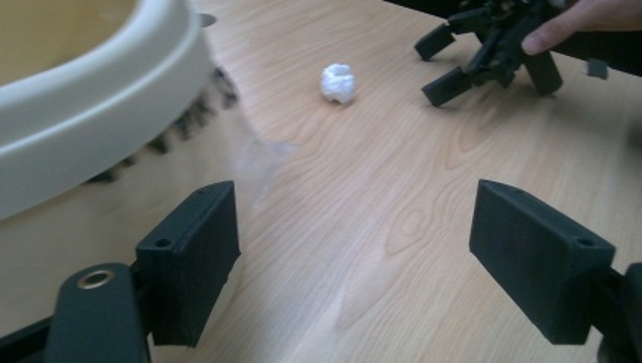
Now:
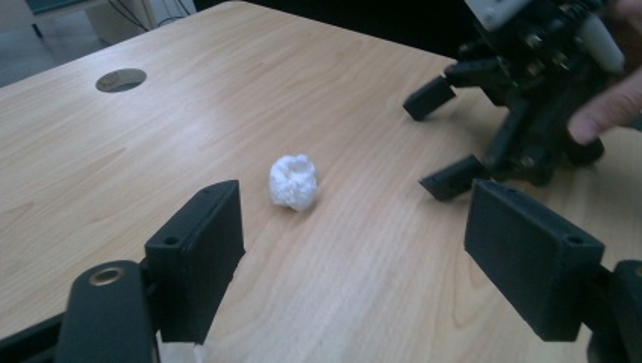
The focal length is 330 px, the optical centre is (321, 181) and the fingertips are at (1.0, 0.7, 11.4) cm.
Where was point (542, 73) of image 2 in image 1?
[512, 8]
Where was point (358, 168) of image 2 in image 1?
[383, 84]
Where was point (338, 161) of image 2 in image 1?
[369, 79]
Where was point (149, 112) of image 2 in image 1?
[222, 42]
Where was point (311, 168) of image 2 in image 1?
[352, 74]
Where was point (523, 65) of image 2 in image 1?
[498, 3]
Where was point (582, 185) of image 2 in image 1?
[543, 106]
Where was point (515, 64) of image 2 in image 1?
[494, 3]
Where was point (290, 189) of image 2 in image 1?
[337, 83]
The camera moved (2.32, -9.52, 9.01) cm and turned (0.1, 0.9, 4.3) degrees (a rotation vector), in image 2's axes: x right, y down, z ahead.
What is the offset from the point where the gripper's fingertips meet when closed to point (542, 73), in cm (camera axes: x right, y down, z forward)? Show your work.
Same point in image 1: (512, 8)
Lens distortion: small
With the camera's turn undone = (512, 8) rotated by (-0.1, -0.9, -4.3) degrees = (492, -3)
Disparity in y = -3 - 73 = -76 px
Pixels from centre = -3 - 181 = -184 px
Depth = (focal length · move down - pixels from centre · move ahead) / disparity = (330 · (-9.52) - (-184) · 9.01) / (-76) = (-3141.6 - (-1657.84)) / (-76) = -1483.76 / (-76) = 19.5 cm
Right of the camera ≈ 13.2 cm
Down from the camera ≈ -6.5 cm
From the fingertips = (right, down, depth) - fingertips = (13.2, -6.5, 19.5) - (1.0, 0.7, 11.4) = (12.2, -7.2, 8.1) cm
Between the fingers? no
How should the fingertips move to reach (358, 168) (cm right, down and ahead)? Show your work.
Same point in image 1: (383, 84)
Lens distortion: small
With the camera's turn undone = (383, 84) rotated by (-0.1, -0.9, -4.3) degrees = (370, 81)
Disparity in y = 81 - 168 = -87 px
Pixels from centre = 81 - 181 = -100 px
Depth = (focal length · move down - pixels from centre · move ahead) / disparity = (330 · (-9.52) - (-100) · 9.01) / (-87) = (-3141.6 - (-901)) / (-87) = -2240.6 / (-87) = 25.8 cm
Right of the camera = (x - centre x) · depth / focal length = (358 - 321) · 25.8 / 330 = 2.9 cm
Down from the camera = (y - centre y) · depth / focal length = (168 - 181) · 25.8 / 330 = -1.0 cm
From the fingertips = (right, down, depth) - fingertips = (2.9, -1.0, 25.8) - (1.0, 0.7, 11.4) = (1.9, -1.7, 14.4) cm
Between the fingers? no
